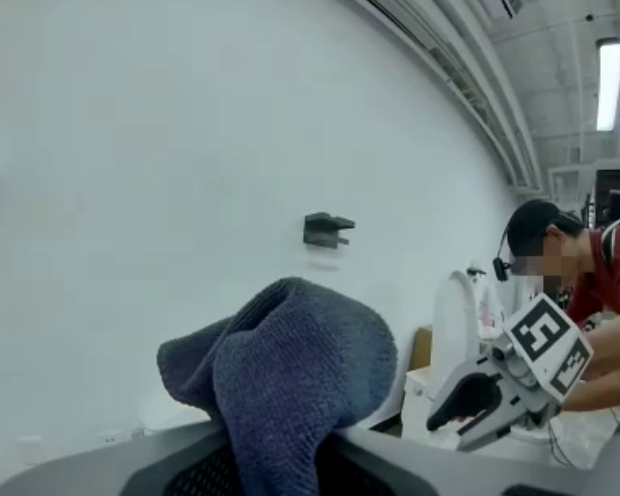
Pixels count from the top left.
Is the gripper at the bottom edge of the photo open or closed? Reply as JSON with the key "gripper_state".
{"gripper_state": "closed on the fabric"}
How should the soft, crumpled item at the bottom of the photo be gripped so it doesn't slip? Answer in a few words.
Pinch a thick fold firmly
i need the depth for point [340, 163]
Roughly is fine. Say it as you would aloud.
One hundred three centimetres.
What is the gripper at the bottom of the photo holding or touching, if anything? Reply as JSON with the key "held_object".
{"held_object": "dark blue cloth"}
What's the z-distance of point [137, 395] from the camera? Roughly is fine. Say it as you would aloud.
Forty-nine centimetres.
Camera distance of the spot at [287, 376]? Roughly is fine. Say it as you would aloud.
Seven centimetres.
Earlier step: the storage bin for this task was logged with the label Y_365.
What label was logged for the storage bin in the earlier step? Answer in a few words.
Y_365
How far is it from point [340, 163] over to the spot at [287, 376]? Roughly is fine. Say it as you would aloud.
One hundred five centimetres.
